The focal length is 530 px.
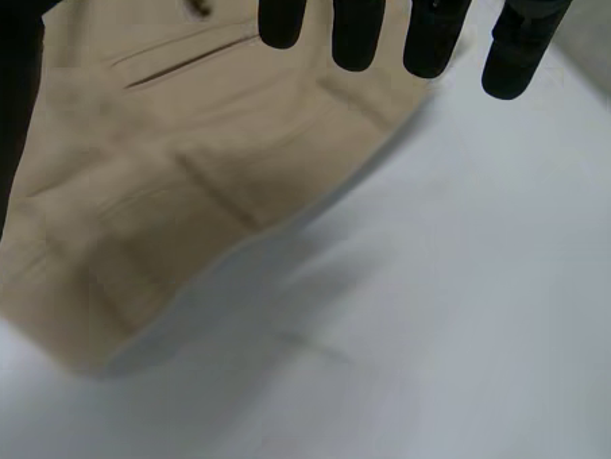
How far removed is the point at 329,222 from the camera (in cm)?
31.0

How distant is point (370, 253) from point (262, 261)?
0.069 m

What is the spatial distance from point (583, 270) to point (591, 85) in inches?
11.85

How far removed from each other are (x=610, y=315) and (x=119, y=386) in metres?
0.329

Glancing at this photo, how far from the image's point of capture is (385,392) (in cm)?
26.0

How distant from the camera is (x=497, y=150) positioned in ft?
1.424

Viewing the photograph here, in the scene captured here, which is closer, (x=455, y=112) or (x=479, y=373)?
(x=479, y=373)

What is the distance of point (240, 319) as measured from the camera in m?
0.248

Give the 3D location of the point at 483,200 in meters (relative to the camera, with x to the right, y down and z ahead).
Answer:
(0.124, -0.020, 0.387)

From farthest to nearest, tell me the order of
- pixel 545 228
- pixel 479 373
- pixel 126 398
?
pixel 545 228
pixel 479 373
pixel 126 398

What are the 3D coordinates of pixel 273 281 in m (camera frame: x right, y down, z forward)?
(-0.017, 0.026, 0.269)

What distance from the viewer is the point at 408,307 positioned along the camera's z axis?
0.980ft

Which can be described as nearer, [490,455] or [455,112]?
[490,455]

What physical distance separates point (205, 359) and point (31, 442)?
0.250ft

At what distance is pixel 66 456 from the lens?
0.609 feet

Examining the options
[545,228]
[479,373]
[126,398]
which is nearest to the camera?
[126,398]

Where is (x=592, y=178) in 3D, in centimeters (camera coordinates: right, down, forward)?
(24.6, -4.3, 48.1)

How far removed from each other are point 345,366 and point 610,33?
51.0 cm

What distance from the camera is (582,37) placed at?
60.0 cm

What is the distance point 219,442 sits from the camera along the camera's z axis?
21.2cm

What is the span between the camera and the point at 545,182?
1.440ft

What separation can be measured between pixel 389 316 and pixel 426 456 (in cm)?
7.2

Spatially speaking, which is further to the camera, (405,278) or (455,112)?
(455,112)
